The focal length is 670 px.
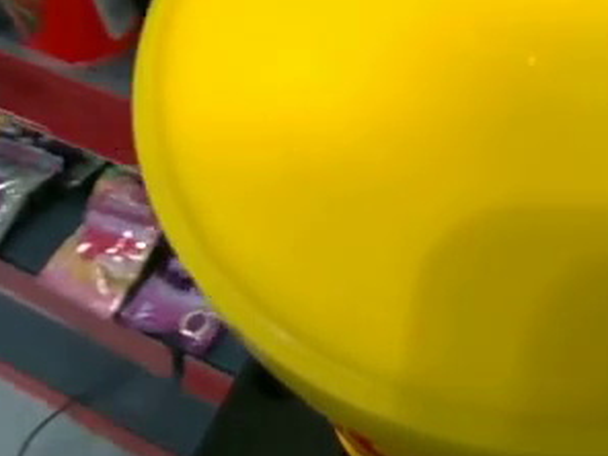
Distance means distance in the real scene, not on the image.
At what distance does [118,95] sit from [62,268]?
0.508 metres

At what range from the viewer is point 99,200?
34.28 inches

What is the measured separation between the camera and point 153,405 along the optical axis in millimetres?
1152

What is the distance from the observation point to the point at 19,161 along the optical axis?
0.942 metres

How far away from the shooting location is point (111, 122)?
1.316ft

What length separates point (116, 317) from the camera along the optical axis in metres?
0.809

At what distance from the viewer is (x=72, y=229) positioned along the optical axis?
0.896 m

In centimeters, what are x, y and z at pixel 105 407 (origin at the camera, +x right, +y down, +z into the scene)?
(-30.5, 28.7, 116.6)

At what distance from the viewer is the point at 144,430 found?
1134 mm

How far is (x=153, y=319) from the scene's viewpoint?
2.577ft

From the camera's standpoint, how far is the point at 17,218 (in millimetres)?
907

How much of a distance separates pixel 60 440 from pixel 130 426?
6.01 inches

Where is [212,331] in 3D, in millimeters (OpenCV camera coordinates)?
(-93, 113, 767)

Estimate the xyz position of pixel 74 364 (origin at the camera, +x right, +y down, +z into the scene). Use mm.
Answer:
(-365, 226, 1215)

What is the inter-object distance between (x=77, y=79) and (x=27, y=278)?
52.7 centimetres
